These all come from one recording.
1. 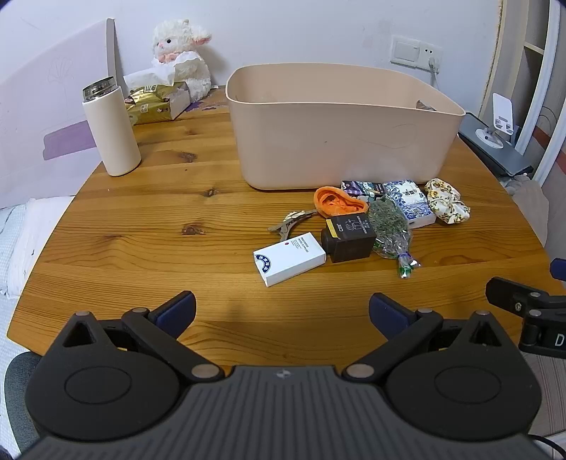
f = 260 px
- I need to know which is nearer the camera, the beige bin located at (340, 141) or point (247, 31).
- The beige bin located at (340, 141)
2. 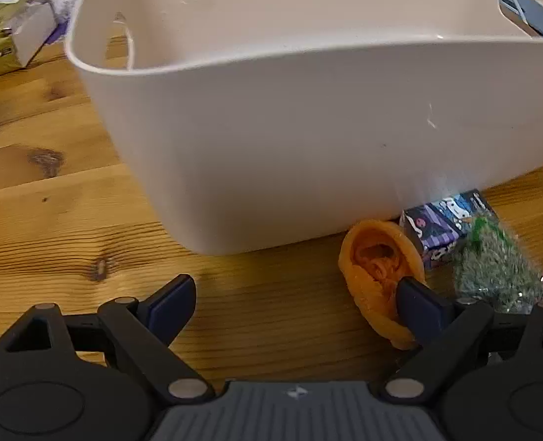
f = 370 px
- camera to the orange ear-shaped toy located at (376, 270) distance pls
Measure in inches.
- Around 6 inches
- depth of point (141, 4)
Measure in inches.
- Around 8 inches
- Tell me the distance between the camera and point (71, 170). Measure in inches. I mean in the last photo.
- Around 9 inches
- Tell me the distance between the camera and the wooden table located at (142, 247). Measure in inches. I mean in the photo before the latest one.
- Around 10 inches
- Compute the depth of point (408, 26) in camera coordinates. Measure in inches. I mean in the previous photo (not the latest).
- Around 20 inches
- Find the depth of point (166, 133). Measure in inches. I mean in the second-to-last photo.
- Around 18 inches
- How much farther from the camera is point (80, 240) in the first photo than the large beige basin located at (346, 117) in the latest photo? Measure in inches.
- 6 inches
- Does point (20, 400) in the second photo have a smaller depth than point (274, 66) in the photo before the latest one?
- Yes
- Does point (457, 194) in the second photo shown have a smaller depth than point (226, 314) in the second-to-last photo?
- Yes
